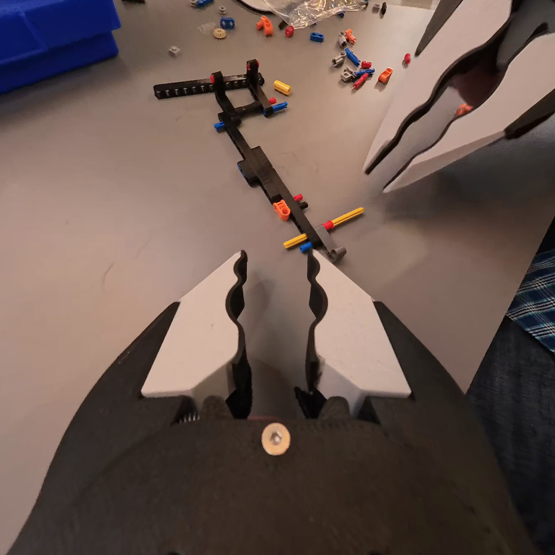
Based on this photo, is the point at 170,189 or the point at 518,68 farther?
the point at 170,189

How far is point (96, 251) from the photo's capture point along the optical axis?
0.534 feet

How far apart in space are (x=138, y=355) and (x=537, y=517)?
0.276 metres

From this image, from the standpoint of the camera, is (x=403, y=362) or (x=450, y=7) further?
(x=450, y=7)

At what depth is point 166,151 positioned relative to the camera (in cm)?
19.6

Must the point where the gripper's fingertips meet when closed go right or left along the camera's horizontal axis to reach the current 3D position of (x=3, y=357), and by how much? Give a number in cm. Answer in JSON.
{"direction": "left", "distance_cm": 16.2}

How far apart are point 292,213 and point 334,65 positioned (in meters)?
0.198

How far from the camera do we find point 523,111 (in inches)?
4.72

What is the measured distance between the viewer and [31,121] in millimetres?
195

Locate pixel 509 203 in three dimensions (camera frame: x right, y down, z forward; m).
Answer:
(0.206, -0.066, 0.207)

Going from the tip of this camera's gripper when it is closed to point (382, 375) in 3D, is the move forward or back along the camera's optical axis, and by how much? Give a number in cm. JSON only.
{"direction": "back", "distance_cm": 8.6}

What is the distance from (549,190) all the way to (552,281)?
0.282 feet

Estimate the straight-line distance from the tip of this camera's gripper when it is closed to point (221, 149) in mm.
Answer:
119

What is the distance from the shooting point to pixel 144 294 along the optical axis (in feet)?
0.513

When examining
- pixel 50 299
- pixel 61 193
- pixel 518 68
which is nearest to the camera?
pixel 518 68

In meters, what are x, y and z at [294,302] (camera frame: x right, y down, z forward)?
(0.012, 0.017, 0.163)

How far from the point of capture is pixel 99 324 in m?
0.148

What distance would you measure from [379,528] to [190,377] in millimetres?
51

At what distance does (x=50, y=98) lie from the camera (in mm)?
204

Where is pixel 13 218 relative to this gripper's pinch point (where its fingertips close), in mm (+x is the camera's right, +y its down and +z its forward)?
(-188, -26, 14)

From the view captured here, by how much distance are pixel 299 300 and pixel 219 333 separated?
0.091 meters

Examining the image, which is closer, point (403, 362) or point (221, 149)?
point (403, 362)

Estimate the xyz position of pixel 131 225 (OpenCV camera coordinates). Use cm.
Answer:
(-10.8, -3.8, 17.2)

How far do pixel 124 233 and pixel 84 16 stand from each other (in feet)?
0.593

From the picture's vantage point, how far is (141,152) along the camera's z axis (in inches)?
7.63

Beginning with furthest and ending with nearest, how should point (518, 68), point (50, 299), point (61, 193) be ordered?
point (61, 193) > point (50, 299) > point (518, 68)

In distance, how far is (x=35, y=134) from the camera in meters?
0.190
